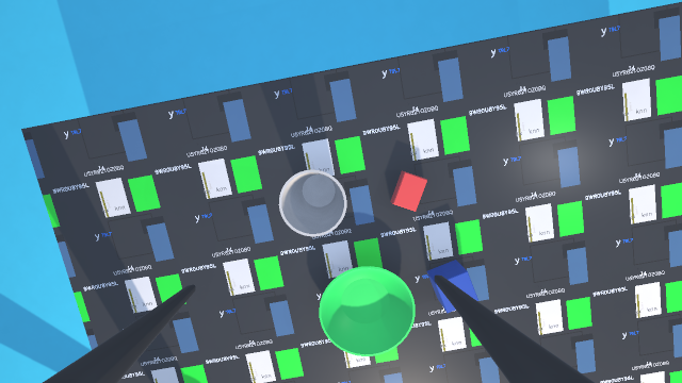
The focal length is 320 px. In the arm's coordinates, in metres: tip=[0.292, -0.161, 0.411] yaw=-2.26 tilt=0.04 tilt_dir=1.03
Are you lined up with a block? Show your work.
Block: pixel (408, 191)
Going straight down, the gripper lands at: (332, 188)
Error right in the image ≈ 0.105 m
Error up in the image ≈ -0.004 m
Image right, in the arm's axes = (cos(yaw), sin(yaw)) = (cos(-2.26), sin(-2.26)) = (-0.636, -0.772)
Image up, in the arm's axes = (-sin(yaw), cos(yaw)) = (0.772, -0.636)
Move = error right × image right + error up × image up = 0.105 × (-0.636, -0.772) + (-0.004) × (0.772, -0.636) = (-0.070, -0.079) m
Target = tip + move = (0.292, -0.161) + (-0.070, -0.079) = (0.222, -0.240) m
Distance to move = √((-0.070)² + (-0.079)²) = 0.106 m
Lined up (within 0.02 m)? 0.106 ≥ 0.02, so no
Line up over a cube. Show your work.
Cube: pixel (456, 278)
Going straight down, the gripper lands at: (332, 188)
Error right in the image ≈ 0.166 m
Error up in the image ≈ -0.123 m
Image right, in the arm's axes = (cos(yaw), sin(yaw)) = (cos(-2.26), sin(-2.26)) = (-0.636, -0.772)
Image up, in the arm's axes = (-sin(yaw), cos(yaw)) = (0.772, -0.636)
Move = error right × image right + error up × image up = 0.166 × (-0.636, -0.772) + (-0.123) × (0.772, -0.636) = (-0.201, -0.050) m
Target = tip + move = (0.292, -0.161) + (-0.201, -0.050) = (0.091, -0.211) m
Distance to move = √((-0.201)² + (-0.050)²) = 0.207 m
Lined up already (within 0.02 m)? 0.207 ≥ 0.02, so no
